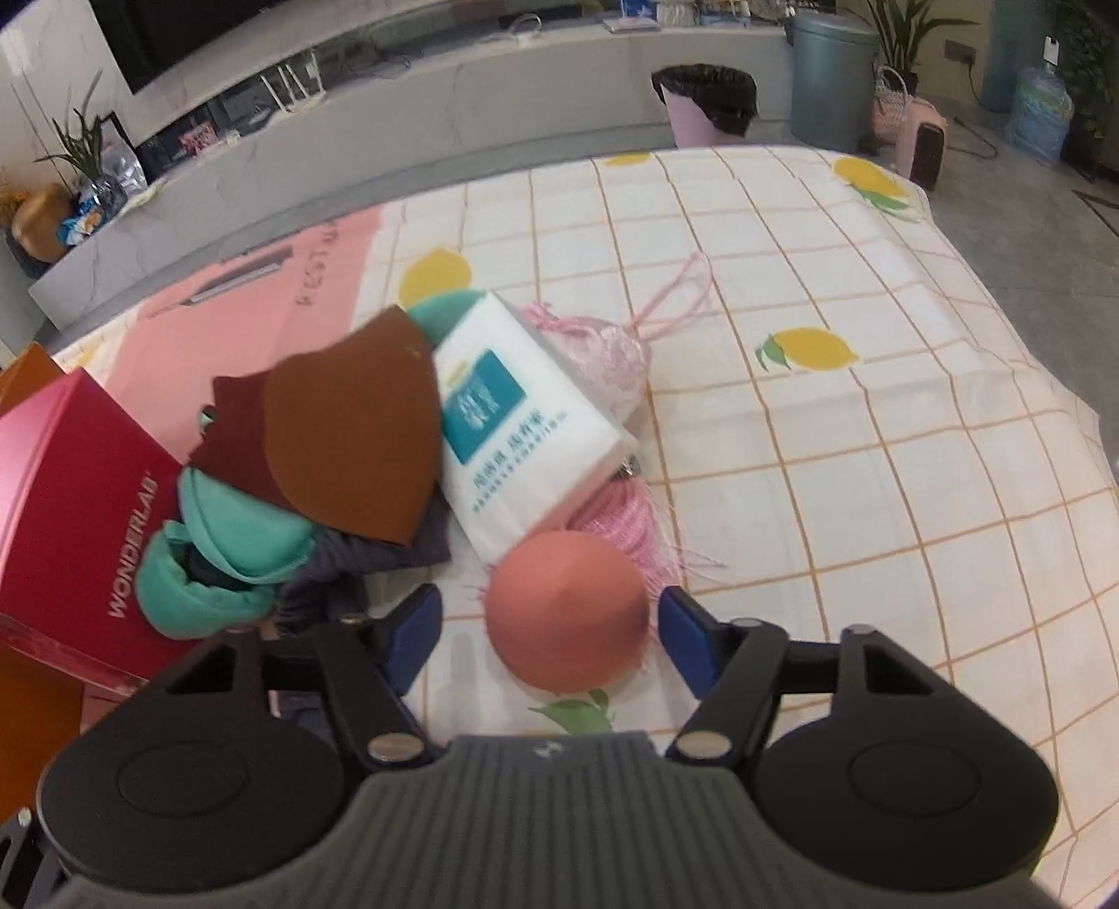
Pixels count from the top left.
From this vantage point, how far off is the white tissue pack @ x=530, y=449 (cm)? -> That's 18.5 centimeters.
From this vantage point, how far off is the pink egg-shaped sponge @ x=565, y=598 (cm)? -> That's 13.7 centimeters.
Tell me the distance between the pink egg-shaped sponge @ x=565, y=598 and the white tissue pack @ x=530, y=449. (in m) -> About 0.064 meters.
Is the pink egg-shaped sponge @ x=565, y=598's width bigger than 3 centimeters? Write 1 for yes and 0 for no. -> 1
